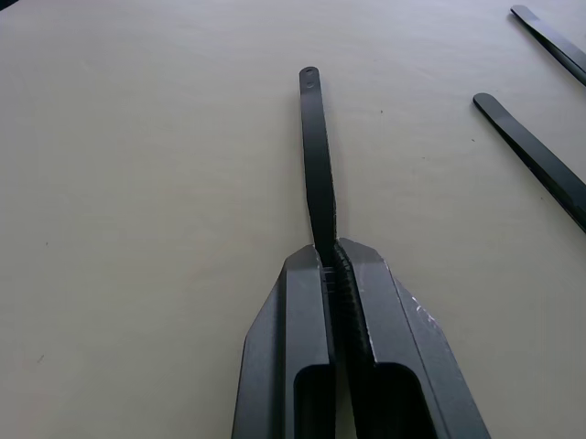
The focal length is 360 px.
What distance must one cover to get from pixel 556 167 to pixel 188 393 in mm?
128

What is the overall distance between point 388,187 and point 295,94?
56 millimetres

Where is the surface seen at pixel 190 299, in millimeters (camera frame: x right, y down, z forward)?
(-26, 21, 93)

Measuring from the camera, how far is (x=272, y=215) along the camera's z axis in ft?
0.353

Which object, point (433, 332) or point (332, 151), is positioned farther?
point (332, 151)

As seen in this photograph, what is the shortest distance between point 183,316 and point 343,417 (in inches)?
1.74

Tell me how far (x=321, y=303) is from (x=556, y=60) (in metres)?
0.173

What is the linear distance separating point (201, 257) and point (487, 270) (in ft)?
0.257

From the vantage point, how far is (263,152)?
12.3cm

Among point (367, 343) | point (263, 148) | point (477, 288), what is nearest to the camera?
point (367, 343)

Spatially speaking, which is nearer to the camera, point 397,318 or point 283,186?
point 397,318

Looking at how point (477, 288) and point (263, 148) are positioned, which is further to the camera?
point (263, 148)

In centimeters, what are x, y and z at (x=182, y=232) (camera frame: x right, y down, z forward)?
(-3.2, 0.4, 10.5)

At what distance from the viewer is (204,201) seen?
4.40 inches

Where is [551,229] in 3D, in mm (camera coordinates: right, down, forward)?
(77, 3, 106)

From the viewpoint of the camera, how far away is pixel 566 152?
0.125 meters

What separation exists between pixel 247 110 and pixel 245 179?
3.5cm

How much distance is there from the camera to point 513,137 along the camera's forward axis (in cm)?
12.7

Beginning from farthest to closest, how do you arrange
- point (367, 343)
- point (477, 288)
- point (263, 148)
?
point (263, 148) > point (477, 288) > point (367, 343)

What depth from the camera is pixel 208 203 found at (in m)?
0.111

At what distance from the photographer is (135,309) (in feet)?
0.300

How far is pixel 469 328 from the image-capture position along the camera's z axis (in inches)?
3.36

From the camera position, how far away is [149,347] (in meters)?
0.085
